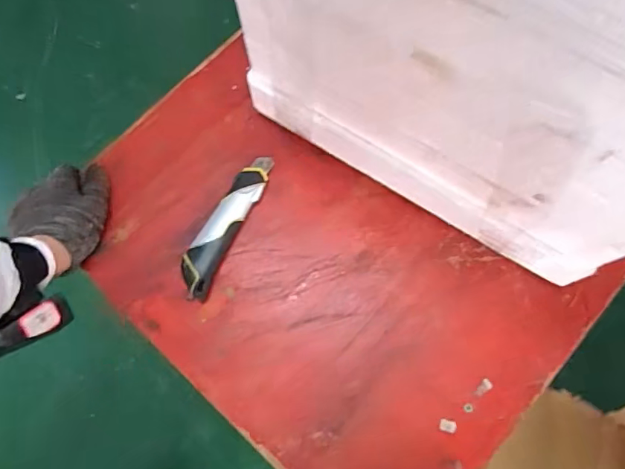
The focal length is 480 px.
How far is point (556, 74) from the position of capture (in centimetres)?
27.0

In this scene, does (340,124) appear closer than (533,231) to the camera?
No

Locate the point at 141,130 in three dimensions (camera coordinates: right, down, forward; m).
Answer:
(-0.193, -0.117, 0.551)

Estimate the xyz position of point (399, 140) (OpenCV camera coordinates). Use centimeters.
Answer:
(7.9, -8.4, 42.9)

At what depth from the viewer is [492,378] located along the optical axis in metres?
0.457

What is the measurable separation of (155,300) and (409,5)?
36.9cm

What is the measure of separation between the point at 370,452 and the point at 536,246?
24.3 centimetres

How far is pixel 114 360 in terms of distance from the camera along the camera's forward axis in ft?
3.714

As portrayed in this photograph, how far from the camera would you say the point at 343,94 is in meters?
0.419

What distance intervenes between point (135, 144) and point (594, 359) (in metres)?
1.187

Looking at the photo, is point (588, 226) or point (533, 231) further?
point (533, 231)

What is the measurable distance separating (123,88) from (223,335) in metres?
1.606

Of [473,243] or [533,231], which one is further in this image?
[473,243]

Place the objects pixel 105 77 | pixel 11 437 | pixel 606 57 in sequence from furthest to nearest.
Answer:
pixel 105 77 → pixel 11 437 → pixel 606 57

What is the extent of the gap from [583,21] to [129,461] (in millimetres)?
1213

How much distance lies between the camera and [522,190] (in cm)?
38.0

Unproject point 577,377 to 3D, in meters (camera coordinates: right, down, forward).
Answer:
(0.674, 0.365, 1.195)

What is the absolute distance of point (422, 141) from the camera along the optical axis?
0.411 m

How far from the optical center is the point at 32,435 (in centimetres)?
109.2

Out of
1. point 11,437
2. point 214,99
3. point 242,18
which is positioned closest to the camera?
point 242,18

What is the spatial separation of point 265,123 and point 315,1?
0.209m

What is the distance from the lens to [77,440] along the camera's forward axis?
1.104 meters

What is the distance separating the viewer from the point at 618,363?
45.28 inches
